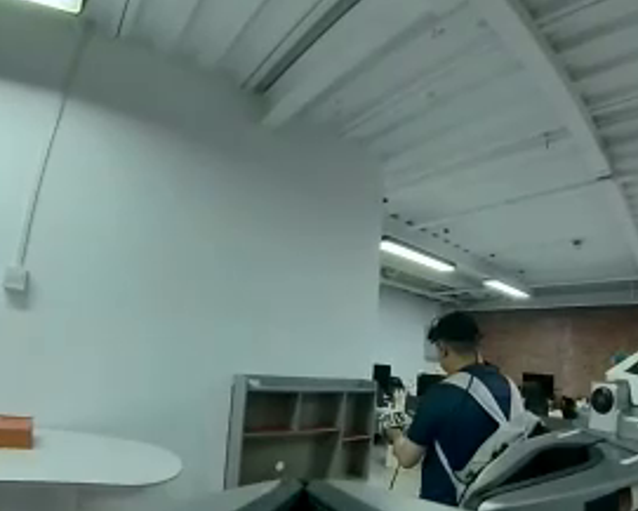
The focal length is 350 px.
Which is nearest the camera out of point 24,370 and the point near 81,465?

point near 81,465

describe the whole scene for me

An indoor workspace with a large plain wall, a white ceiling with beams and strip lights. A person in a dark top and cap stands with their back mostly to the camera, near a grey shelf unit with compartments. A white tabletop is at the lower left, and there are screens and a brick-coloured wall in the background.

What's the camera's distance to point 187,151, in metres? Just the number.

1.85

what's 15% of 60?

It's 9.

Which of point 476,168 and point 328,389 is at the front, depth-wise?

point 328,389

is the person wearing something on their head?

Yes, they have a dark cap on.

depth from camera for point 443,163
(in metres) Just the number.

2.90

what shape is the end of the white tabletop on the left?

It's rounded, like the end of an oval.

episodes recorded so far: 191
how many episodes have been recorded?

191 episodes have been recorded so far.

